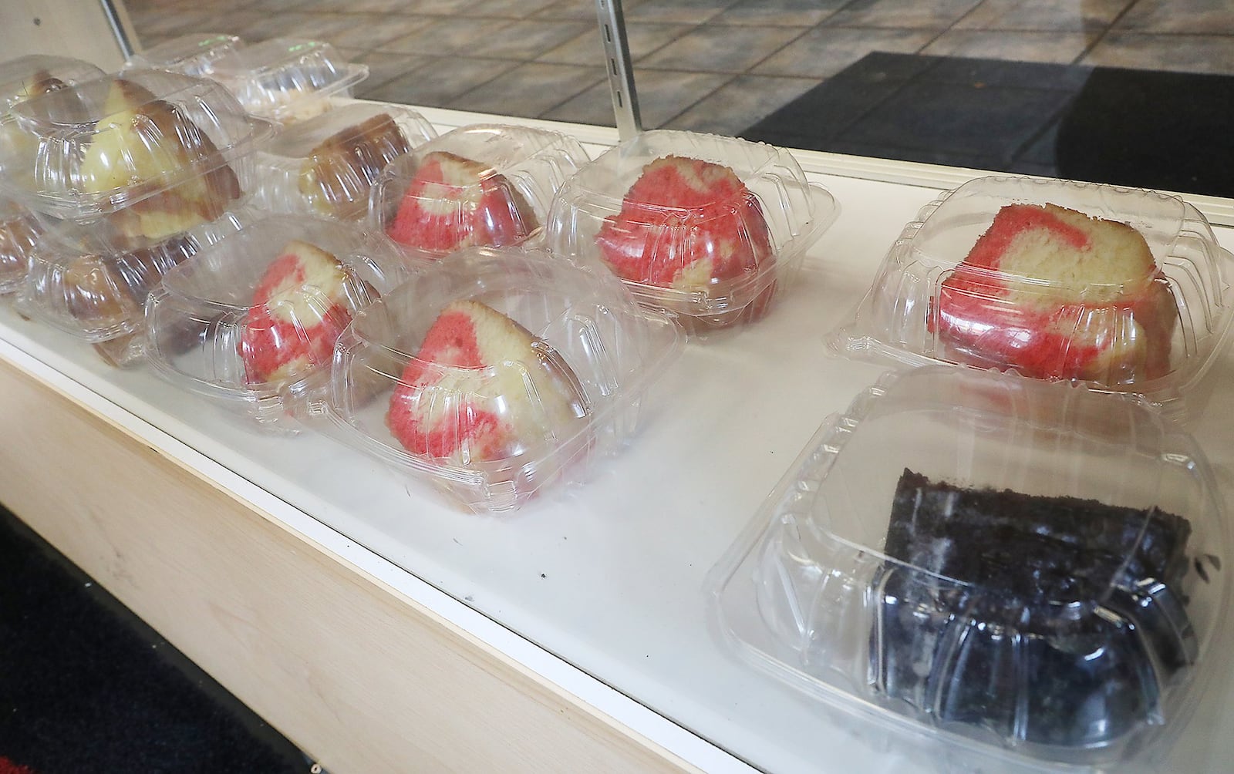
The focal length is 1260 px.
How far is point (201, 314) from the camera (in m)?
0.620
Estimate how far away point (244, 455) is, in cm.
58.9
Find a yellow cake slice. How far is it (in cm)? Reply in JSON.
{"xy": [154, 166], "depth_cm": 67.5}
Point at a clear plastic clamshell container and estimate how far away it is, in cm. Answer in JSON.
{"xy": [497, 374], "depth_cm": 51.3}
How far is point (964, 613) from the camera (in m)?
0.392
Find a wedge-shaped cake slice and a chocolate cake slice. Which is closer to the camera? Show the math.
Wedge-shaped cake slice: at (1059, 300), depth ≈ 48.6 cm
Chocolate cake slice: at (1030, 613), depth ≈ 38.6 cm
Comparison: 38.6 < 48.6
Answer: chocolate cake slice
